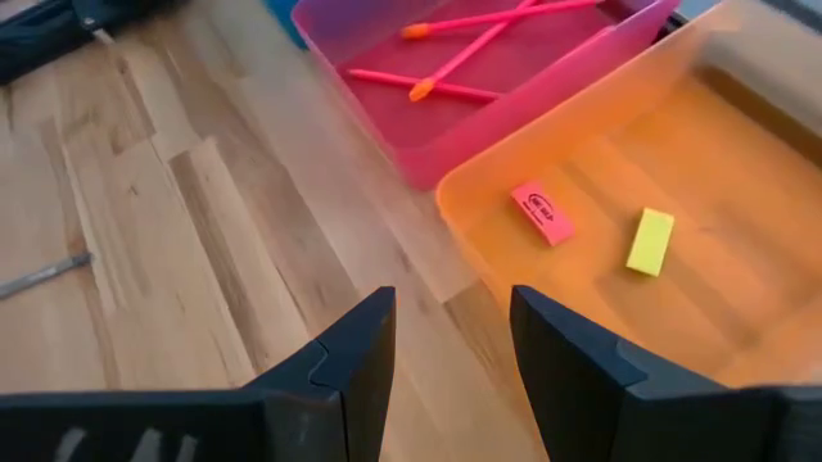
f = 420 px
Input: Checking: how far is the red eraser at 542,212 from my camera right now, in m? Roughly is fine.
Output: ~0.30 m
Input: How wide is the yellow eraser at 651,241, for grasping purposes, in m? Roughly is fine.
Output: ~0.02 m
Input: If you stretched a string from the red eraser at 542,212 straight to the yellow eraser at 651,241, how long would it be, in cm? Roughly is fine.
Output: ~7 cm
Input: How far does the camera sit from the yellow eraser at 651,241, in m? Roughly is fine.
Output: ~0.28 m
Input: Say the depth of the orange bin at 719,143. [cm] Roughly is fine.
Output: ~31 cm
